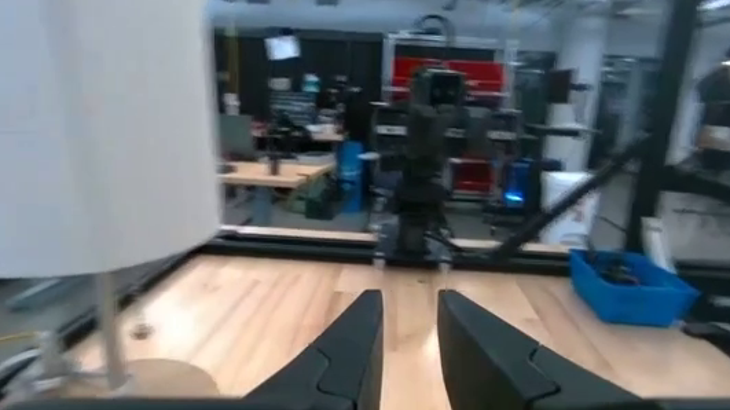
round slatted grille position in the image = not in the image
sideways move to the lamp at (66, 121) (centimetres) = left 15.5
